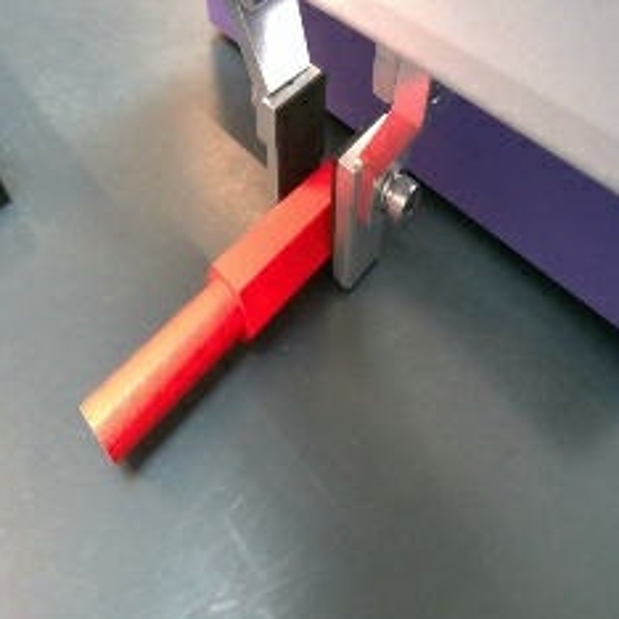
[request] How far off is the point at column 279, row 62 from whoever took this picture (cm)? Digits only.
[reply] 13.5
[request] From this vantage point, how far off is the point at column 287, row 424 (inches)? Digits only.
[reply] 4.7
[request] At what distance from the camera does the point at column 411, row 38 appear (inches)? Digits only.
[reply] 2.9
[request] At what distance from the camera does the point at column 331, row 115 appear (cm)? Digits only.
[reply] 18.9
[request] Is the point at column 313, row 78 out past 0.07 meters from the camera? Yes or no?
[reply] yes
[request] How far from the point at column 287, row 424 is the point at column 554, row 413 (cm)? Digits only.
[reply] 8.0
